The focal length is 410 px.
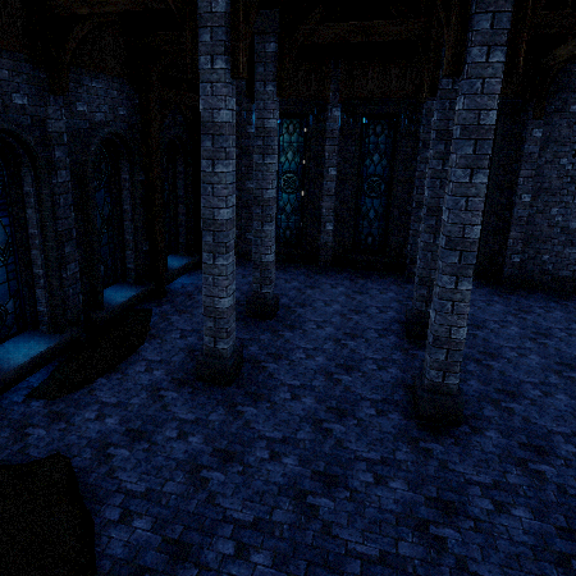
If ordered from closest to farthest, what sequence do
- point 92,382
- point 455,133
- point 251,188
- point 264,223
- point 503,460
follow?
1. point 455,133
2. point 503,460
3. point 92,382
4. point 264,223
5. point 251,188

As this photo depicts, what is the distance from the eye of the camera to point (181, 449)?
6391mm

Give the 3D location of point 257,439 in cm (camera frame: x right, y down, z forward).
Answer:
(-49, 232, 669)

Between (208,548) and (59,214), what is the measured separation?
21.0ft

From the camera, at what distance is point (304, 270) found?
14.8m

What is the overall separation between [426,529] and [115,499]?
3898mm

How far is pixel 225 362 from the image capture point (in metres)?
7.77

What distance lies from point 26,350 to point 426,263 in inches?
332

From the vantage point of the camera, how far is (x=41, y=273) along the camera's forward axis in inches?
303

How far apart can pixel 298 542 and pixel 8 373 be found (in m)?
5.42

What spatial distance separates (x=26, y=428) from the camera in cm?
662

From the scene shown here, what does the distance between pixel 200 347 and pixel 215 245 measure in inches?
121

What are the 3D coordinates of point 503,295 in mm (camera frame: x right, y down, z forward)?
(6658, 143, 13204)

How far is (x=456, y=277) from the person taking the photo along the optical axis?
21.2 feet

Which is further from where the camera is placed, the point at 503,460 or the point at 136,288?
the point at 136,288

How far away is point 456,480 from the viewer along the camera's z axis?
20.3 ft

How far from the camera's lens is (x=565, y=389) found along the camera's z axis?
27.7 feet

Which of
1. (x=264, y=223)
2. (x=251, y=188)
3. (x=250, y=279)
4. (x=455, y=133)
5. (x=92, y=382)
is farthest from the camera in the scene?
(x=251, y=188)

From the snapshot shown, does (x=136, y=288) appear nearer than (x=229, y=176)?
No

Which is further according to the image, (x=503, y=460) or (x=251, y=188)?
(x=251, y=188)

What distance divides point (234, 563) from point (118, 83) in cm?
955

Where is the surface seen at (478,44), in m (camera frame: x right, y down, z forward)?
(2.57, -3.31, 5.33)

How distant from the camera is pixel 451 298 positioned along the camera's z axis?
21.6 ft
